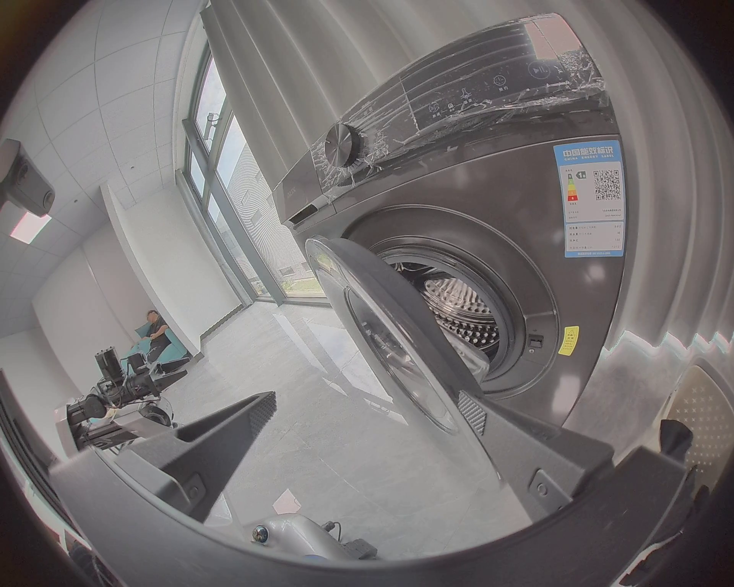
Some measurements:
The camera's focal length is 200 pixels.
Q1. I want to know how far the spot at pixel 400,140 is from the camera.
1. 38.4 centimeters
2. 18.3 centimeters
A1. 2.

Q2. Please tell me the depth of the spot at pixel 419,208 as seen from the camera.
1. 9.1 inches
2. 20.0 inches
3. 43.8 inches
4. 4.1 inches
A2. 1.

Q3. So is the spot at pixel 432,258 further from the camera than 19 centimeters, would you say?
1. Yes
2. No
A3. 1.

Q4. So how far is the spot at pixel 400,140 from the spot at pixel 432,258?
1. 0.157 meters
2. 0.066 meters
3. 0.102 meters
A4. 1.

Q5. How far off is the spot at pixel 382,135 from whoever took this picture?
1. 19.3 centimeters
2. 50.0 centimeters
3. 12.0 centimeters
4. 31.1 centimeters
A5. 1.

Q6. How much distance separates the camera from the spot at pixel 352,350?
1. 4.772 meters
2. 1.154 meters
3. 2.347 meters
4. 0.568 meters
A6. 2.

